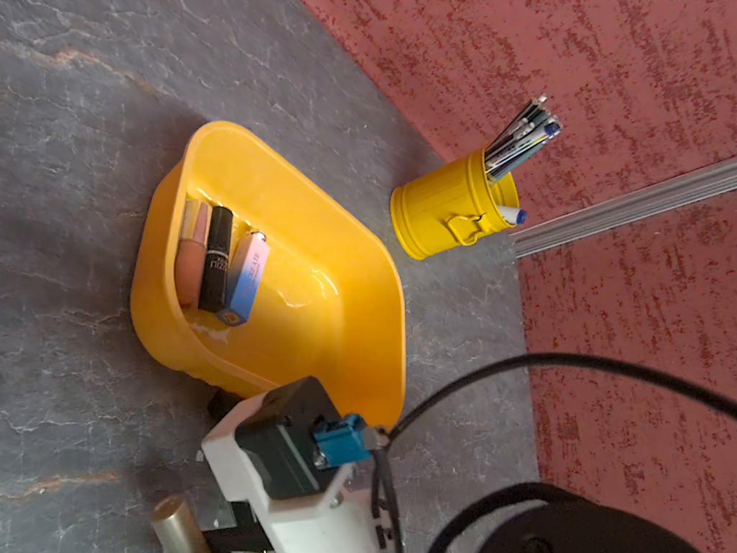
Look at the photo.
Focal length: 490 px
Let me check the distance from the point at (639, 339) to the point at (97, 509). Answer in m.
It's about 0.865 m.
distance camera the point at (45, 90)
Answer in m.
Around 0.282 m.
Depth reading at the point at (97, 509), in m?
That's 0.240 m.
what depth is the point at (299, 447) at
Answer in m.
Around 0.163 m.
